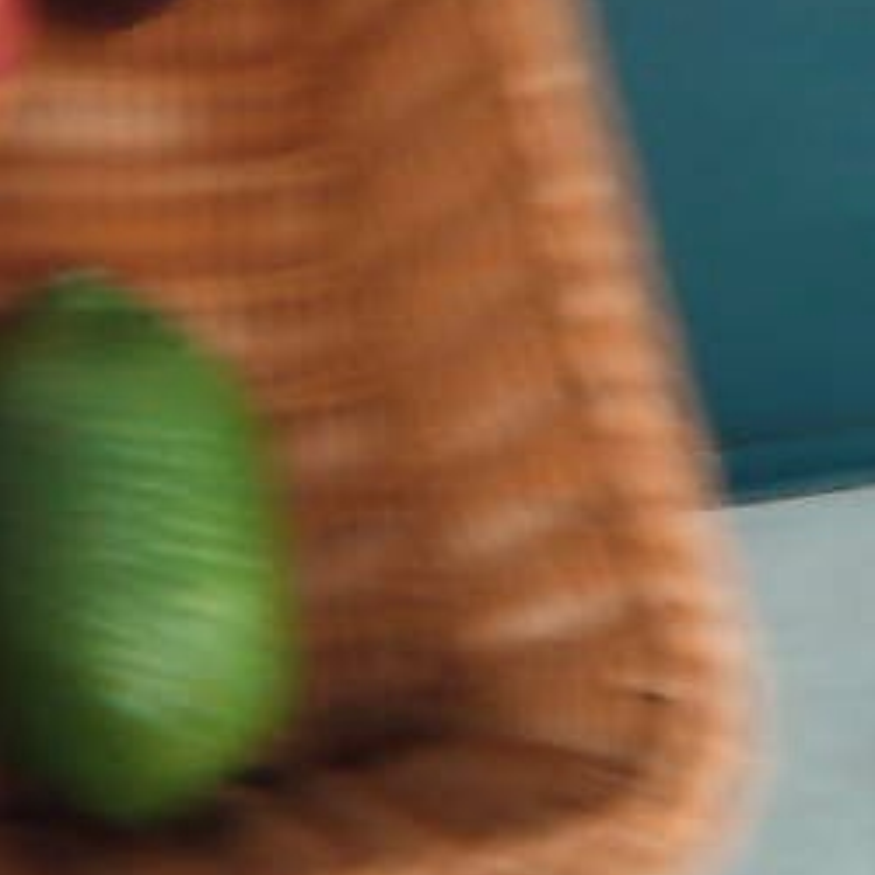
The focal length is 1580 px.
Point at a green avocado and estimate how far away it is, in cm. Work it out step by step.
Position in the image: (103, 474)
Edges: (60, 282), (172, 812)
Size in the image = sqrt((172 - 60)^2 + (812 - 282)^2) = 542 px
Physical size: about 8.6 cm
Depth = focal length * physical size / size in the image = 1580 * 8.6 / 542 = 25.1 cm
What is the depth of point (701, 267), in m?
0.348
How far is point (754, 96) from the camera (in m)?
0.364
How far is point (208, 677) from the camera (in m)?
0.239
